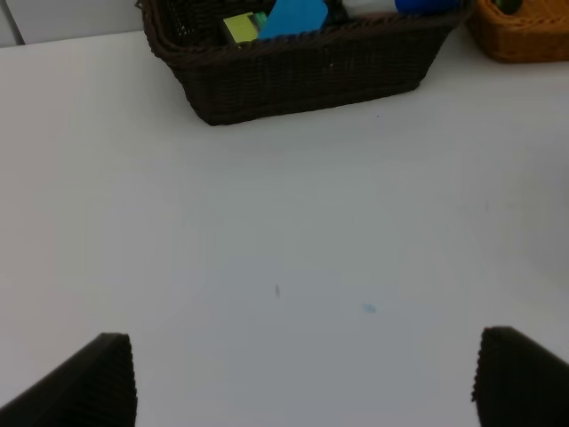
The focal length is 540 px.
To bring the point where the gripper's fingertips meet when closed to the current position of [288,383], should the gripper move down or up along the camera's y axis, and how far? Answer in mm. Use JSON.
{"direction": "down", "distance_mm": 84}

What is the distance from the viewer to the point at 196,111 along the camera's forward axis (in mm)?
519

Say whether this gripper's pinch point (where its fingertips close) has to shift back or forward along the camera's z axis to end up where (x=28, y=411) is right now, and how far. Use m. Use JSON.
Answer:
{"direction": "back", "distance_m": 0.036}

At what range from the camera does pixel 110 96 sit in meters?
0.548

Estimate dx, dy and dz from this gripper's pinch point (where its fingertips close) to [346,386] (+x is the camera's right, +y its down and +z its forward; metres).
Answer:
(0.035, 0.085, 0.243)

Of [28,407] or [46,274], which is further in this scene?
[46,274]

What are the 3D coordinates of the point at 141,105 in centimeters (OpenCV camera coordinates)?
(-14.8, -11.1, 54.2)

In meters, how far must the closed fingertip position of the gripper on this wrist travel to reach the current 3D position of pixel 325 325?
0.278

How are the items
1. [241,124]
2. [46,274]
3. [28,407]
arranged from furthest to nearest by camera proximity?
[241,124] → [46,274] → [28,407]

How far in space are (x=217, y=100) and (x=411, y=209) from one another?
0.199 metres

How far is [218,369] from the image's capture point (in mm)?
376

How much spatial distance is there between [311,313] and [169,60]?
0.760 ft

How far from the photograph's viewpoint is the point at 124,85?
1.834ft

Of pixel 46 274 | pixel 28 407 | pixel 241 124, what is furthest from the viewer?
pixel 241 124

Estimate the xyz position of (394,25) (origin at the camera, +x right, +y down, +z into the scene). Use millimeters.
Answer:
(88, -161, 458)

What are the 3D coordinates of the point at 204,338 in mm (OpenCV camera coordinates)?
(-62, 88, 390)

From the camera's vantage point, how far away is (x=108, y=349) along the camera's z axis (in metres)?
0.110

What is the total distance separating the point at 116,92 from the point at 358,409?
389mm

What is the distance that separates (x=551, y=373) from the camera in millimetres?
96

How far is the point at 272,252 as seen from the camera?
43.7 cm

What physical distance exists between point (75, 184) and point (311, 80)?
0.232 m

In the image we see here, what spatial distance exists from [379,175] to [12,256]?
315mm

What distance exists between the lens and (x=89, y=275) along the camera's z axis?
1.388 feet

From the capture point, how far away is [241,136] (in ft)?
1.698

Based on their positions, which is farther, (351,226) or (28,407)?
(351,226)

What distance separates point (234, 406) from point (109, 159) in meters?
0.259

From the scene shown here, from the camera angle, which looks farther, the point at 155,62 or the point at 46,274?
the point at 155,62
